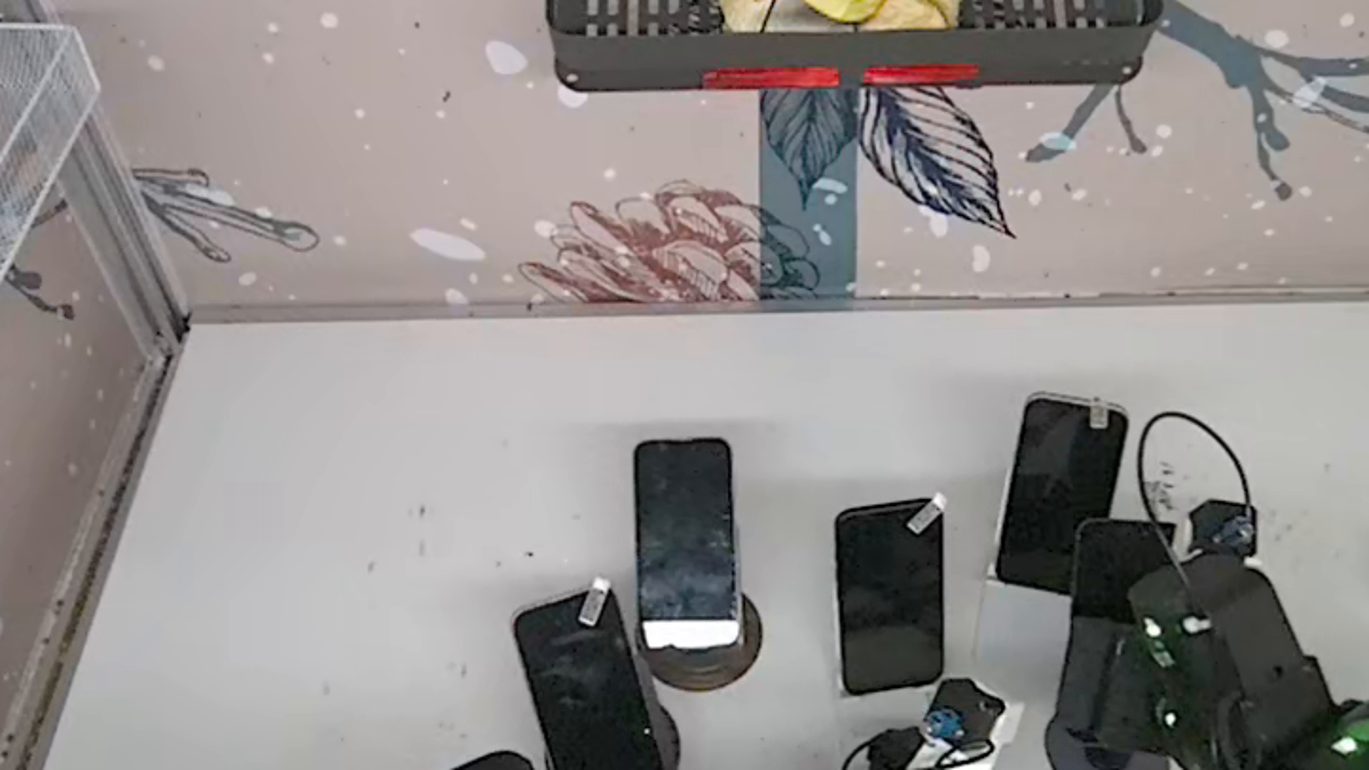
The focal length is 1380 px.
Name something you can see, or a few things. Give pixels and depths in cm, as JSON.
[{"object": "black phone", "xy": [1049, 509], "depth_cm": 97.6}, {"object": "black phone on wooden stand", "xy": [685, 490], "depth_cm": 96.1}, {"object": "round wooden phone stand", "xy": [694, 655], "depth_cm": 95.8}, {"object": "black phone", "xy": [596, 717], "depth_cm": 90.1}]
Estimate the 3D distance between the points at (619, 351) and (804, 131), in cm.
26.5
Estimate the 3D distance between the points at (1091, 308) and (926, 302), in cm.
15.0
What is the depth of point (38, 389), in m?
1.090
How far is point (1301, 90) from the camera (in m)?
1.125
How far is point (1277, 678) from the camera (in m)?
0.653
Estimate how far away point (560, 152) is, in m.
1.158
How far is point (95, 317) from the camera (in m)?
1.186
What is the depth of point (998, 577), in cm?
99.2
